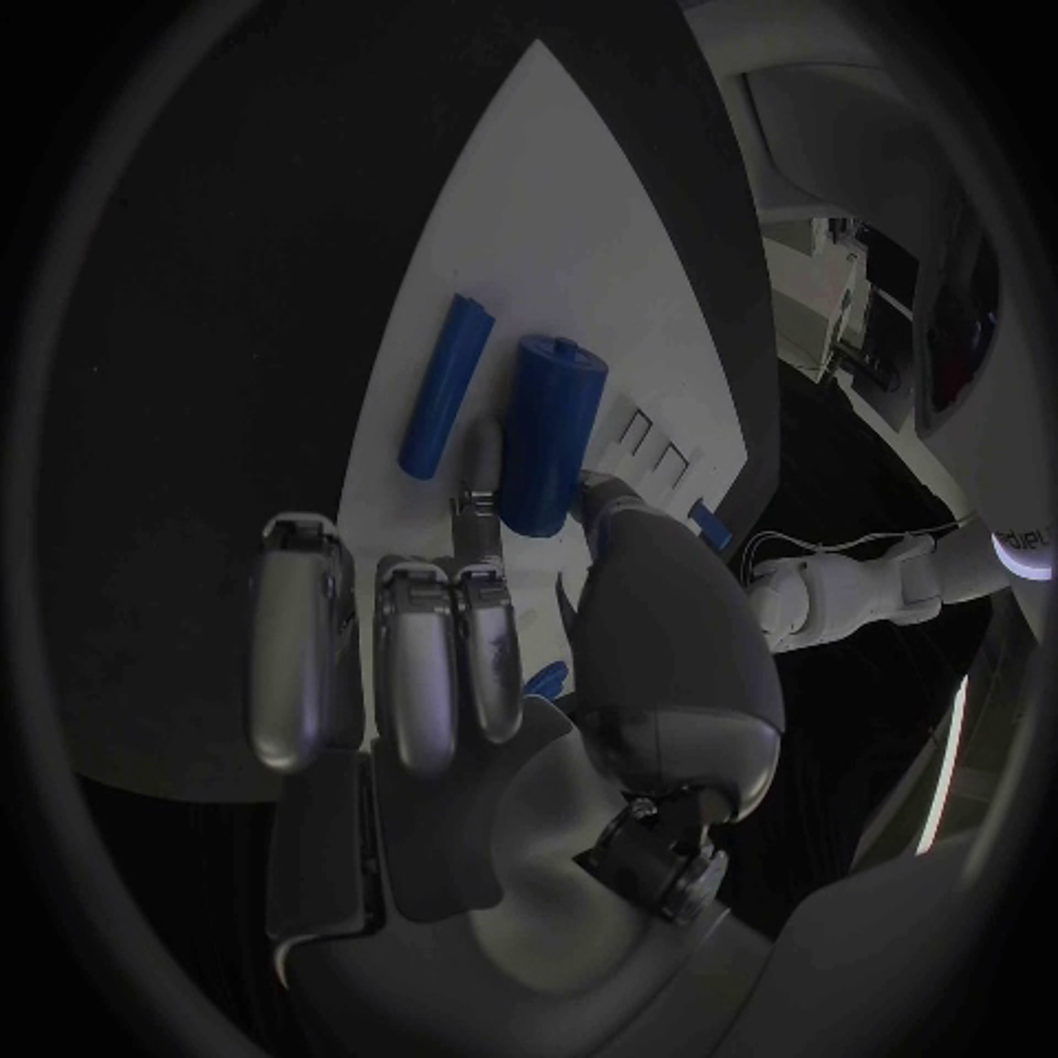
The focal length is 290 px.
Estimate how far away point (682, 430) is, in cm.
19.5
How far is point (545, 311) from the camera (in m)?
0.105
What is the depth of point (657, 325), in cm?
13.3
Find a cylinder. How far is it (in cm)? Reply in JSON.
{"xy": [556, 391], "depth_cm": 9.3}
